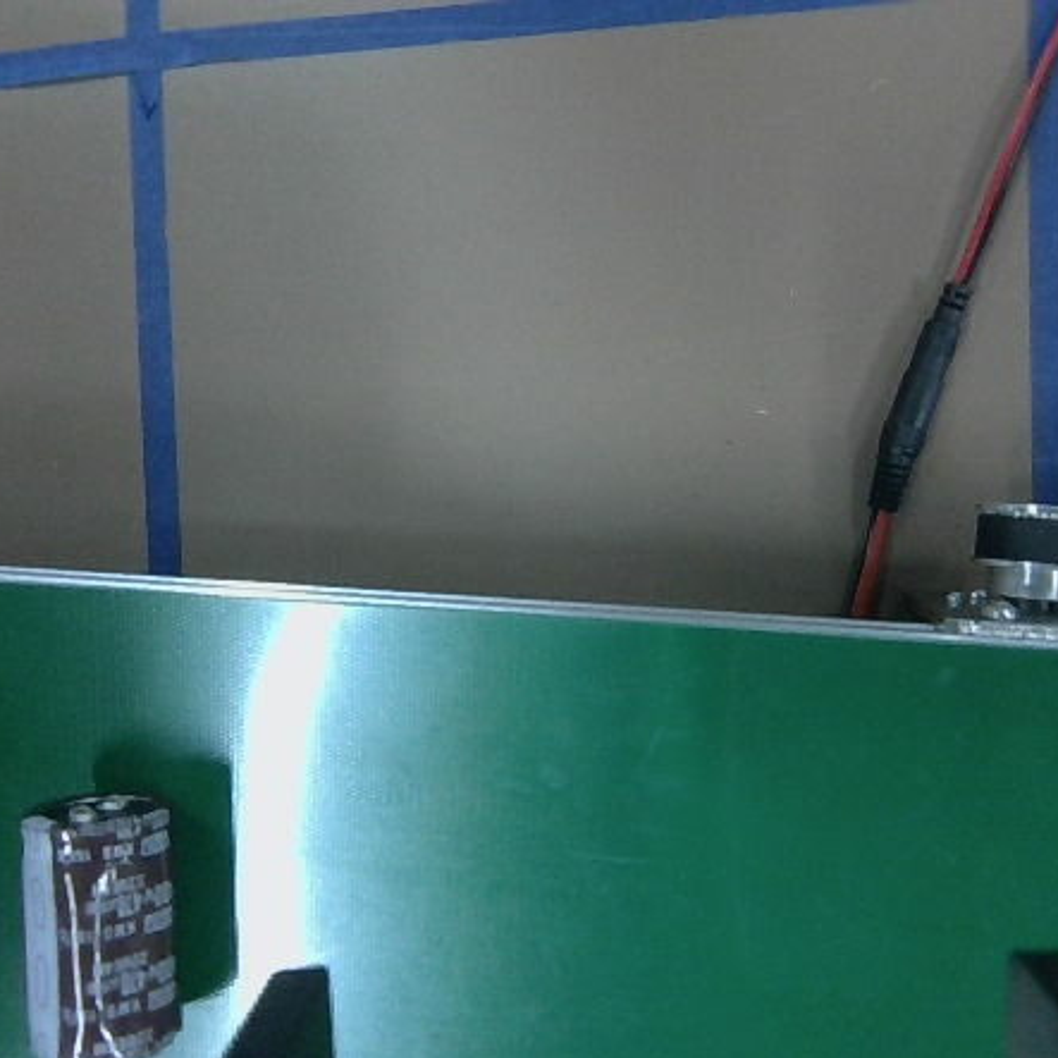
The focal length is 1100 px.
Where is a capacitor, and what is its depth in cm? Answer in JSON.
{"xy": [99, 889], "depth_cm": 23.7}
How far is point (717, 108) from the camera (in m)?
0.291
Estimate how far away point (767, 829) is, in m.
0.231
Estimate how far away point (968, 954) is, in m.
0.227
